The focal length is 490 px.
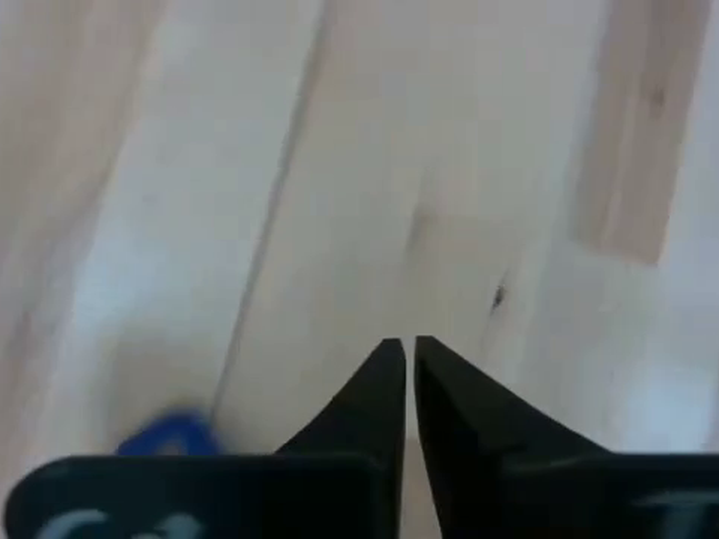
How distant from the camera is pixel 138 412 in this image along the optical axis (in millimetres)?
136

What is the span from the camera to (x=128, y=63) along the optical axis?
13.9 cm

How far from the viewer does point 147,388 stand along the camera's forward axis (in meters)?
0.136

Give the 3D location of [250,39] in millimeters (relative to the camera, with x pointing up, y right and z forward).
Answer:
(69, -33, 146)

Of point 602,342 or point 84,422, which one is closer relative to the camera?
point 84,422

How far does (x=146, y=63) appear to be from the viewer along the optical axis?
0.459 feet

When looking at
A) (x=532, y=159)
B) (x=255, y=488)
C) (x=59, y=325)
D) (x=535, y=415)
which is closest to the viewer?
(x=255, y=488)

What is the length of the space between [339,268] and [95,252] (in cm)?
6.9

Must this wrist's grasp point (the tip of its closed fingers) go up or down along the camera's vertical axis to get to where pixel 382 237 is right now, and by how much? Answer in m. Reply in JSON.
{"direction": "up", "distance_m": 0.030}

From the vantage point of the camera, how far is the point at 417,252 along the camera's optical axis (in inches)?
6.03

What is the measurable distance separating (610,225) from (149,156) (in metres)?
0.151

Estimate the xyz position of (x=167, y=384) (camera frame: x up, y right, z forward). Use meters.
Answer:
(-0.033, -0.055, 0.137)

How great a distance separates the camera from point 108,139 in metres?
0.137

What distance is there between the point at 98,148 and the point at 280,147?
0.051 meters

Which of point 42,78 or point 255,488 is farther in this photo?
point 42,78

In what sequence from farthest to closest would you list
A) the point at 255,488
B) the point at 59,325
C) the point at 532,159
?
the point at 532,159, the point at 59,325, the point at 255,488

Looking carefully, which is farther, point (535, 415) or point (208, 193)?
point (208, 193)

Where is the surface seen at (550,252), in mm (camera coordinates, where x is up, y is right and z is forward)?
(6, 64, 162)

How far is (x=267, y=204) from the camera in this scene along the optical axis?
0.145m

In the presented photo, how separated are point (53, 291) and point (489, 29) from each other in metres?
0.157

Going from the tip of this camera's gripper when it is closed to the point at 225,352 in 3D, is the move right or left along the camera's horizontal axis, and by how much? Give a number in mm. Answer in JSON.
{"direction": "left", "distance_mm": 50}

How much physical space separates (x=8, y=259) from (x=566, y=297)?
0.553 feet

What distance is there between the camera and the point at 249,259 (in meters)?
0.143

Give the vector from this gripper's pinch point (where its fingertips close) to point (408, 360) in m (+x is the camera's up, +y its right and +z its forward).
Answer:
(-0.008, 0.004, 0.040)

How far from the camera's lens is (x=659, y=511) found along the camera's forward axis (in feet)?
0.117

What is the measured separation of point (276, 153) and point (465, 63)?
0.069 metres

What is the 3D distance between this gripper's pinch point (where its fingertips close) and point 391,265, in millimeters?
47
